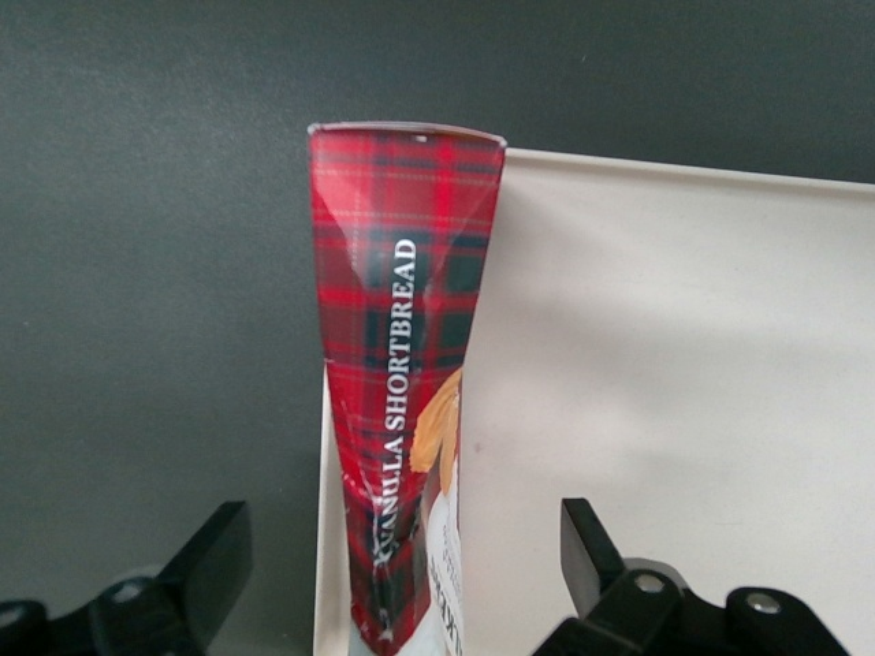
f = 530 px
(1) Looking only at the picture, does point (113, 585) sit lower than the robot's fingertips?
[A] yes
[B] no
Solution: [A]
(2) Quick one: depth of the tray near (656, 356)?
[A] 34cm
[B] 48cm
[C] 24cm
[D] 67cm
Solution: [C]
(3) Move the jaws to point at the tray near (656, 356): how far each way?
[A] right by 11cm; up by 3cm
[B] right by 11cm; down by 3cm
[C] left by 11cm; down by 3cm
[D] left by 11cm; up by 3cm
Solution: [A]
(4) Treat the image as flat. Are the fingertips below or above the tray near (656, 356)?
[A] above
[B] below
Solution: [B]
